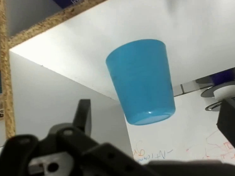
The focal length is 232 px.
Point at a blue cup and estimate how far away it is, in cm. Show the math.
Pixel: (143, 82)
Edges: (133, 41), (147, 124)
Span in pixels = √((147 - 133)² + (124 - 41)²) = 84 px
Physical span ≈ 10.2 cm
Distance = focal length × physical span / span in pixels = 232 × 10.2 / 84 = 28.2 cm
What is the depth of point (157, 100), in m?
0.275
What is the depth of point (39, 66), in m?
0.285
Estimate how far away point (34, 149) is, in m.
0.100
